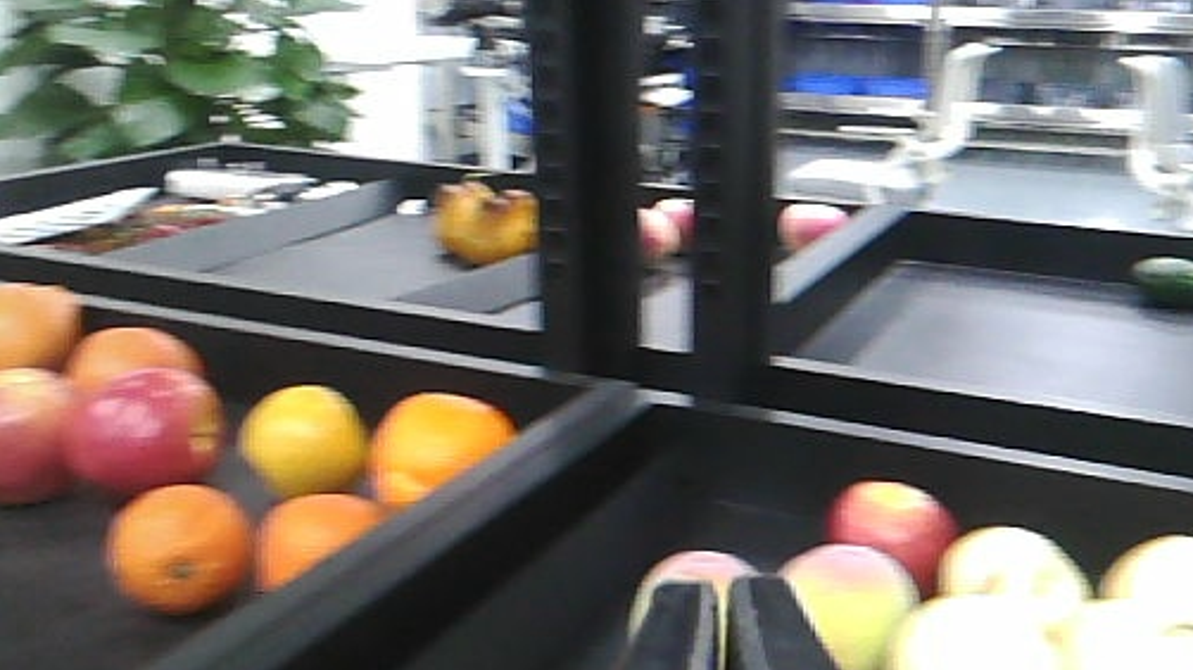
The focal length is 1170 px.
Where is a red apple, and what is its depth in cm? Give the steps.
Location: (15, 409)
Edge pixels: (17, 369), (17, 502)
Apparent span = 502 - 369 = 133 px
Actual span: about 9.3 cm
Depth = focal length * actual span / apparent span = 1170 * 9.3 / 133 = 81.8 cm
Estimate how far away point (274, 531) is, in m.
0.666
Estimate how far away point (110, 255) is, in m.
1.349
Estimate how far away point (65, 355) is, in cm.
104.5
